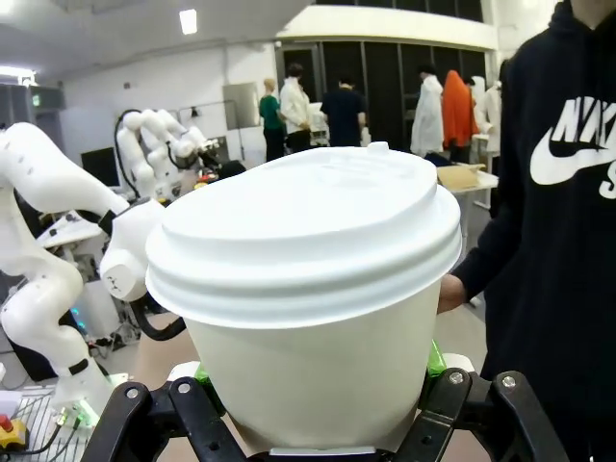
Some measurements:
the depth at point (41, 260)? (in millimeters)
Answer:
That's 609 millimeters.
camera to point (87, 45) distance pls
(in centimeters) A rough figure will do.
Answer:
343 centimeters.
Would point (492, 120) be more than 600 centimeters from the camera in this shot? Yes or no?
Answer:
No
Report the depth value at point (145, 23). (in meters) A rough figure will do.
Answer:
I'd estimate 3.36 meters.
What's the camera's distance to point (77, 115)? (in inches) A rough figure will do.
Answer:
Looks like 197 inches.
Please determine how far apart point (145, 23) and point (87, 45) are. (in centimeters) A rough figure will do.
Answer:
Somewhere around 94 centimeters.
